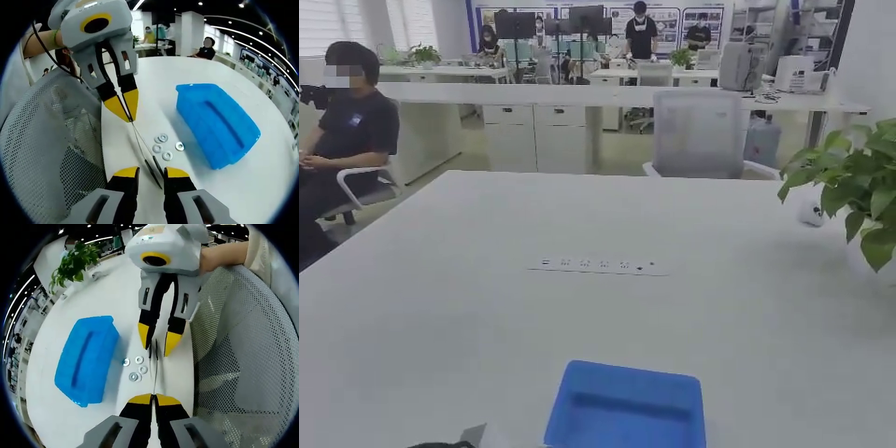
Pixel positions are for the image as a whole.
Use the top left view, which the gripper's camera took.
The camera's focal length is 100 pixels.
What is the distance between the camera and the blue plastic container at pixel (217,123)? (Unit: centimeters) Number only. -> 17.8
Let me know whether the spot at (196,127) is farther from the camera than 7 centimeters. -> Yep
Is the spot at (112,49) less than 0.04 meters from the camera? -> Nope
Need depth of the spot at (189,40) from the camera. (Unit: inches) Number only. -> 97.3
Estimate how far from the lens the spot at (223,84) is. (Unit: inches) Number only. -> 13.1
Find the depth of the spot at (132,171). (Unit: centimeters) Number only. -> 9.0
